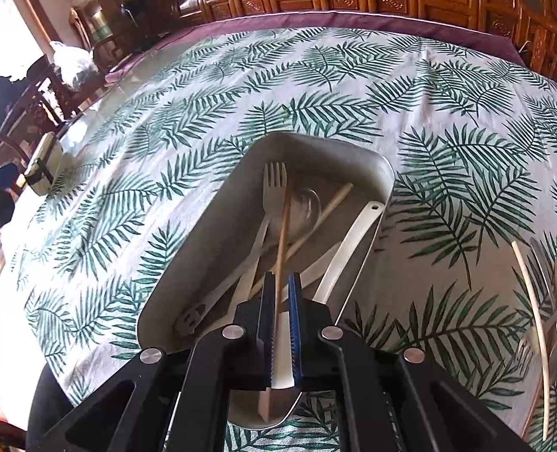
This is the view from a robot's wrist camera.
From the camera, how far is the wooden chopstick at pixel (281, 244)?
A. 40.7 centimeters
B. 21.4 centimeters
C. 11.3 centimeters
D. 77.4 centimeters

B.

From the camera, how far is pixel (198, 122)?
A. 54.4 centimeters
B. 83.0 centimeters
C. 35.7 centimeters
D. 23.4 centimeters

C.

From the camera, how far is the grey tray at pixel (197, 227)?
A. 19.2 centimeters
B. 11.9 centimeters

A.

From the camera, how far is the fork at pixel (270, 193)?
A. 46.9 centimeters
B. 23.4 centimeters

B.

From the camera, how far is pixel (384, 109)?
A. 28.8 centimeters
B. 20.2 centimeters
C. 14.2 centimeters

A.

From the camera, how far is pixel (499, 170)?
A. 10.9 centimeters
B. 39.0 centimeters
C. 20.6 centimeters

C.

